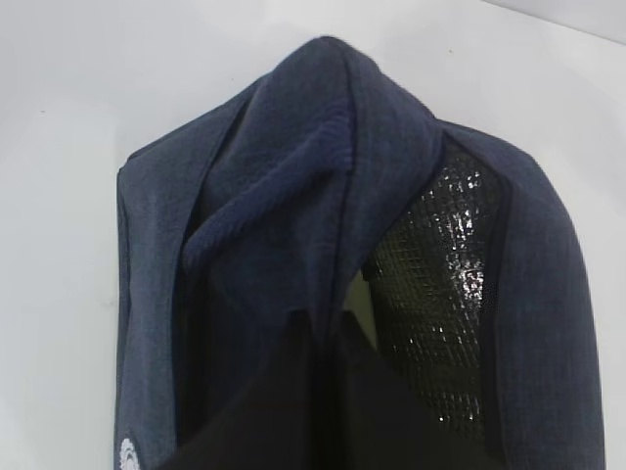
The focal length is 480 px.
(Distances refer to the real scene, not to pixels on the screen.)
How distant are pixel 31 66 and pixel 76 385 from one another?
0.170 m

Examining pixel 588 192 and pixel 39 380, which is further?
pixel 588 192

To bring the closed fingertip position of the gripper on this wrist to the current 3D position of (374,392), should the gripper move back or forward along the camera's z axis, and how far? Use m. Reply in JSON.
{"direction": "back", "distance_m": 0.039}

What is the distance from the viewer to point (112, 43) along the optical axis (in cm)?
28.2

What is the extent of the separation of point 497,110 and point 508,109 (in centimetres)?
1.0

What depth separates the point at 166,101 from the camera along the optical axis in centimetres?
28.5

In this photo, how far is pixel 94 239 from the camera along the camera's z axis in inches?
9.94

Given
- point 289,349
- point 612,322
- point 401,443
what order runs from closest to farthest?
1. point 401,443
2. point 289,349
3. point 612,322

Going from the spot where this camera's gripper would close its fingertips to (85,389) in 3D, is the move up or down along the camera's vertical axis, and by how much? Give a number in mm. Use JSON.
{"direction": "down", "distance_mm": 49}

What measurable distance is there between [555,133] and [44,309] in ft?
1.207

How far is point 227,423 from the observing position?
0.236 feet

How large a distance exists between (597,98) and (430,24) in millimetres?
159

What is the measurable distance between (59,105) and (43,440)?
16.9 cm

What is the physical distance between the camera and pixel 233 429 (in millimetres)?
70

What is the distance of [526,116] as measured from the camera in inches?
14.73

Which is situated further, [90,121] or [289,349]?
[90,121]

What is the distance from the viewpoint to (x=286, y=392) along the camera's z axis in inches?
3.20

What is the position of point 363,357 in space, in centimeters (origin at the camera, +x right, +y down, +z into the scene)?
(0.9, 2.6, 9.3)

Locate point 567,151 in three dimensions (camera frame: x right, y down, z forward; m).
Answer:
(0.198, -0.054, 0.379)

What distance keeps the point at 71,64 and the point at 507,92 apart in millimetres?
303

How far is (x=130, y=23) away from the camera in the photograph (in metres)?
0.288

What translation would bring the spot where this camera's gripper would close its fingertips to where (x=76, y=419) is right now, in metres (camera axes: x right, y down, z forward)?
(-0.115, 0.062, 0.110)

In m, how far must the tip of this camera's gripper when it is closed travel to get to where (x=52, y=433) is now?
0.176

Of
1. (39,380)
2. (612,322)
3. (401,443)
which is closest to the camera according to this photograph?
(401,443)

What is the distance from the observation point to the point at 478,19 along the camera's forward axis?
0.383 metres

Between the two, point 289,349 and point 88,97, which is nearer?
point 289,349

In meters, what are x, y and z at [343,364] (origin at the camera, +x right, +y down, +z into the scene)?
(0.005, 0.027, 0.091)
